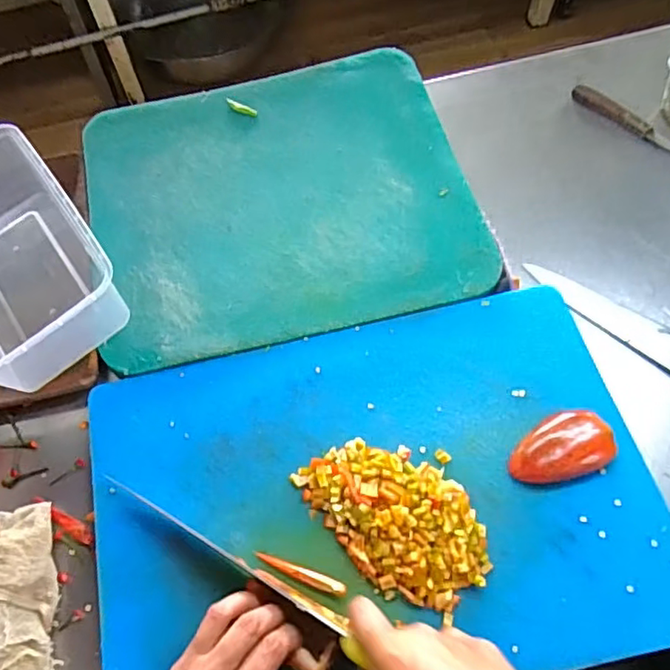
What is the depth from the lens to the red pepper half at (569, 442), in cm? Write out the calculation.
Opposite edges: (507, 463), (614, 433)
Real size parallel to the image plane ≈ 8.9 cm
Apparent size = √((614 - 507)² + (463 - 433)²) = 111 px
Focal length ≈ 590 px
Depth = focal length · real size / apparent size = 590 · 8.9 / 111 = 47.3 cm
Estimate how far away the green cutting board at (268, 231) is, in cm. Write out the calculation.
Opposite edges: (98, 352), (502, 257)
Real size parallel to the image plane ≈ 43.8 cm
Apparent size = √((502 - 98)² + (352 - 257)²) = 415 px
Depth = focal length · real size / apparent size = 590 · 43.8 / 415 = 62.3 cm
